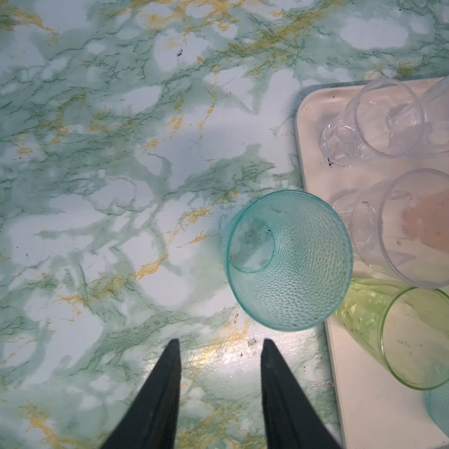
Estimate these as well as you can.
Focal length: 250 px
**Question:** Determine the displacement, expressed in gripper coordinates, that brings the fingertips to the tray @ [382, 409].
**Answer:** right by 17.3 cm, down by 21.0 cm, forward by 8.5 cm

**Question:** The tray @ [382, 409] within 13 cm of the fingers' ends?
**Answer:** nope

